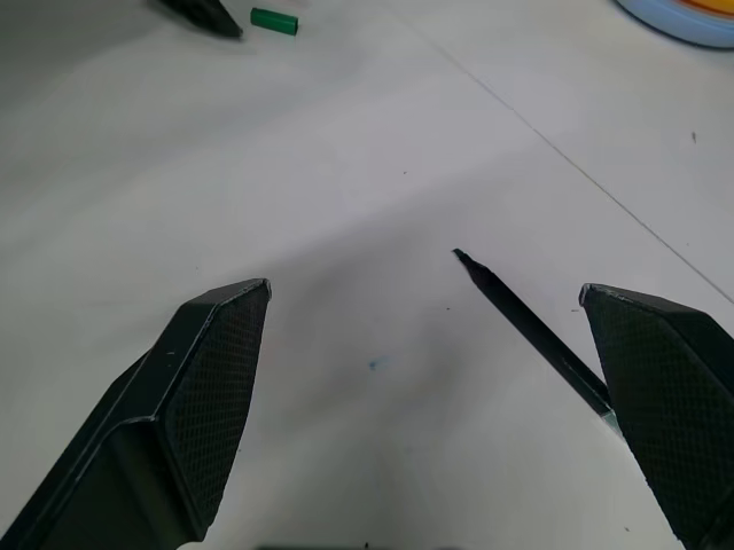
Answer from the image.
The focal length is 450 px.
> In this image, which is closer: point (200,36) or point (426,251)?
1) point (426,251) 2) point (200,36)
1
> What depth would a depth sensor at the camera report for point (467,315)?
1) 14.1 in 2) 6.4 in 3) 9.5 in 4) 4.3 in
3
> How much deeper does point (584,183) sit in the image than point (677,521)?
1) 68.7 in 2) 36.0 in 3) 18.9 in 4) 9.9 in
4
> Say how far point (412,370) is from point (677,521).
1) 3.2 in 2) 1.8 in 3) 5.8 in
3
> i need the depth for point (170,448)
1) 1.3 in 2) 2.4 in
2
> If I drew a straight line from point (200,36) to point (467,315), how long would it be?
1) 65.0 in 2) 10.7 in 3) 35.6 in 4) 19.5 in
2
